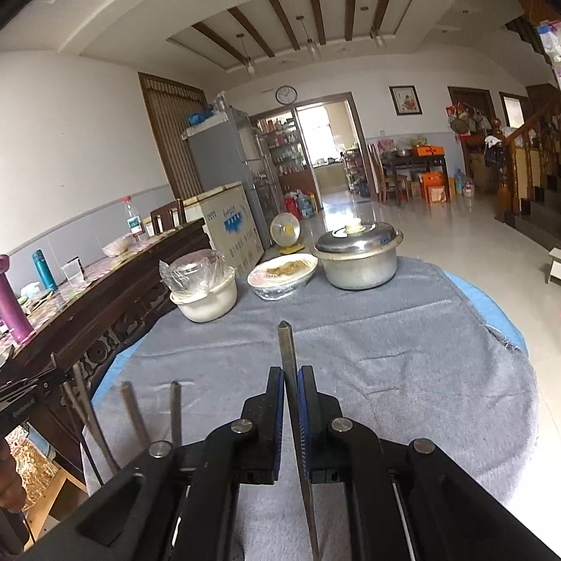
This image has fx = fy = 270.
Side to side, the width of the metal pot at (358, 256) is about 0.19 m.
In this photo, of the plastic bag at (195, 273) and the cloth at (411, 361), the one closer to the camera is the cloth.
The range from the camera to the metal pot at (358, 256) is 0.52 m.
